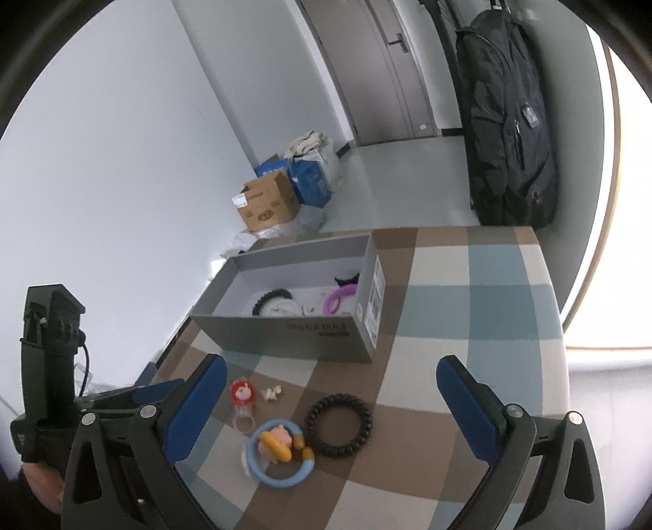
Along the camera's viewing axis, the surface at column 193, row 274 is 41.5 inches out.
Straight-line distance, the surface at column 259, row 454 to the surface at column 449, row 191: 54.2 inches.
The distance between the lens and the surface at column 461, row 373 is 3.3 inches.
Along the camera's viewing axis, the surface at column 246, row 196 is 44.0 inches out.
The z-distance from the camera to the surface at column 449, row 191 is 46.5 inches.
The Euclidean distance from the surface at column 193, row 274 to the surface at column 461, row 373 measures 47.3 inches.
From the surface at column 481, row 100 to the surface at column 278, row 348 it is 17.5 inches.
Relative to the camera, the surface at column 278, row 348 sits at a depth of 8.8 inches.
